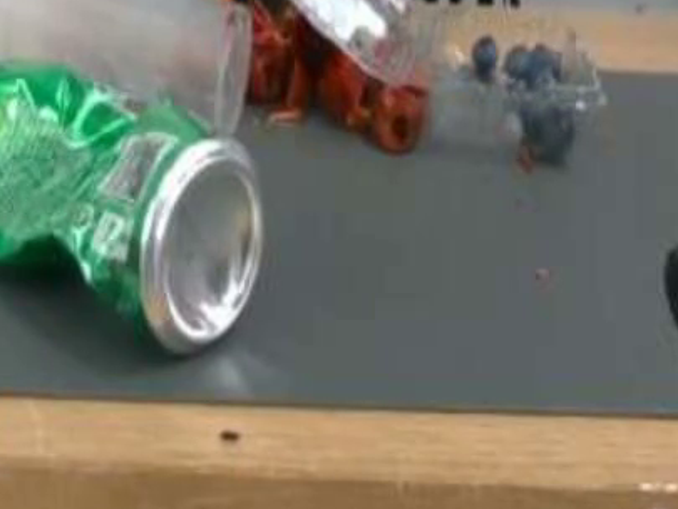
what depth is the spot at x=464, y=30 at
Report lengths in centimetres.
Somewhere near 76.3 cm.

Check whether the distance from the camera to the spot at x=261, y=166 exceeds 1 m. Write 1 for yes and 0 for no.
0

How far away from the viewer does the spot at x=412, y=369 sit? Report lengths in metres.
About 0.275 m from the camera.

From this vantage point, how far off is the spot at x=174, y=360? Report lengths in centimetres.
About 26.5 cm.

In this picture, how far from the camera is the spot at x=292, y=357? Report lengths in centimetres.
Close to 27.4 cm.

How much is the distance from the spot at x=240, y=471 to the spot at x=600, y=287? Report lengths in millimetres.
I get 173 mm.

